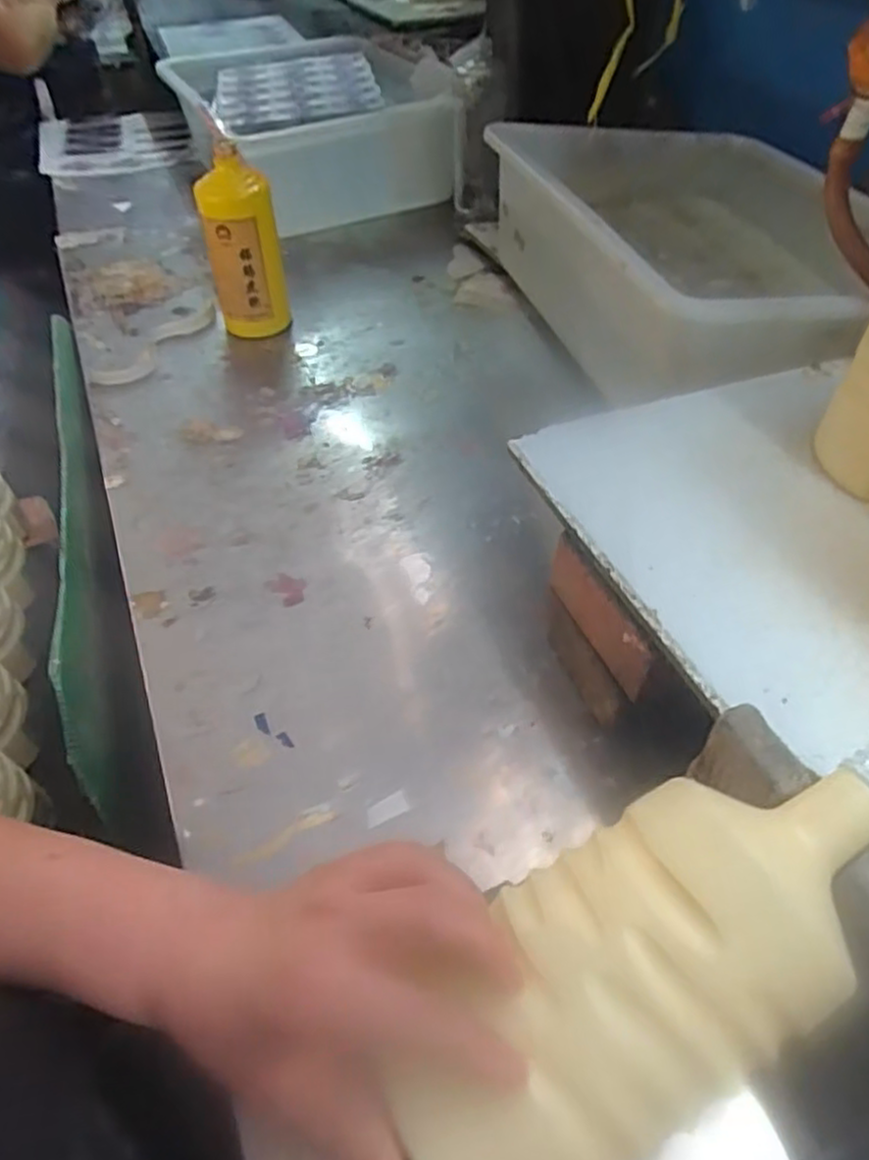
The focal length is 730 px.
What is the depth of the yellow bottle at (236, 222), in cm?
80.8
